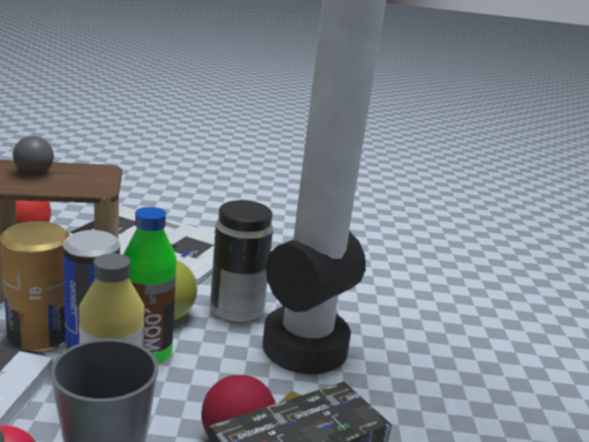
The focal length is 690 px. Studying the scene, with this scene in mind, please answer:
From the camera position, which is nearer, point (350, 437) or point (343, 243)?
point (350, 437)

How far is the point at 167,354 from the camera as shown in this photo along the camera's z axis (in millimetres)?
713

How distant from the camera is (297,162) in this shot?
4.483 ft

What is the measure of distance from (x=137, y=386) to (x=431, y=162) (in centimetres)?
103.5

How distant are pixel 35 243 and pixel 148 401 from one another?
0.760ft

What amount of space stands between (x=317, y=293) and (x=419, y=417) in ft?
0.518

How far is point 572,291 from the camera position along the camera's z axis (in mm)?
973

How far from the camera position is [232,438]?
0.510 meters

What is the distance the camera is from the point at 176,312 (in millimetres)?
757

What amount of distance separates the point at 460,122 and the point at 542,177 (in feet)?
1.377

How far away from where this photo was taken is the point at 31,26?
2460 mm

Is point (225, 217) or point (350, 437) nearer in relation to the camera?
point (350, 437)

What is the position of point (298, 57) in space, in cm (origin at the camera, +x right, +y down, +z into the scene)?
(1.4, -58.0, 246.0)

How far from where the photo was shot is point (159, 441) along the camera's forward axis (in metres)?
0.602

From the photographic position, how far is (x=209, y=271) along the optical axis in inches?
34.98

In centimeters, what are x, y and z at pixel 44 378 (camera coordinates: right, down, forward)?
(-24.2, 15.3, 65.6)

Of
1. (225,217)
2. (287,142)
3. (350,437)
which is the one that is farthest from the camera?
(287,142)
